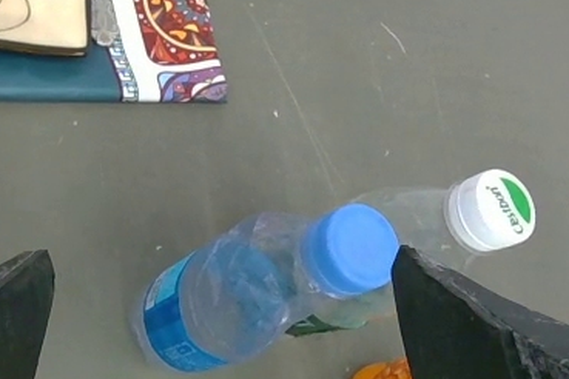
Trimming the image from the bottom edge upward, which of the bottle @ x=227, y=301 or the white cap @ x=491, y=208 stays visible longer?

the white cap

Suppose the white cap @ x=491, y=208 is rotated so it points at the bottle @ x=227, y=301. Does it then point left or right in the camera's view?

left

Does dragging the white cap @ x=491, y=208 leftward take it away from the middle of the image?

no

